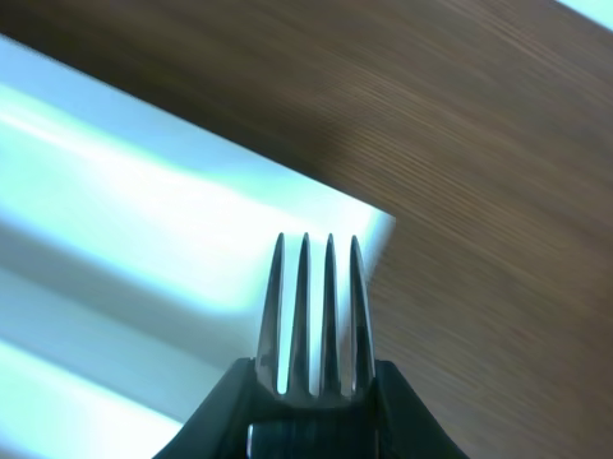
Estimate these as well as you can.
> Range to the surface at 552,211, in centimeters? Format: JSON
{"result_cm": 22.6}
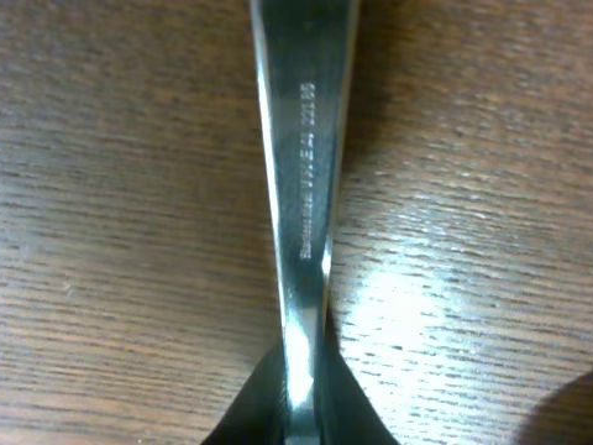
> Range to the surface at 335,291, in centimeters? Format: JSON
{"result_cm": 8.6}
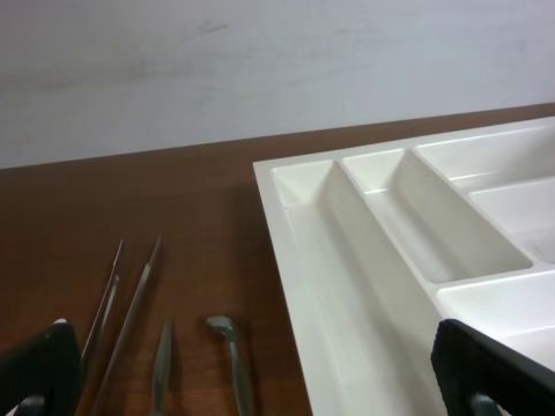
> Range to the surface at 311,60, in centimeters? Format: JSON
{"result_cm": 56.1}
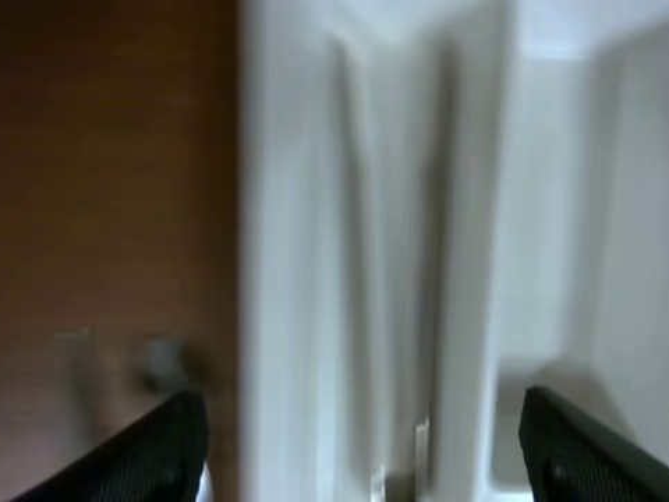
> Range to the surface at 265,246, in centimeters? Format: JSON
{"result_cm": 17.3}
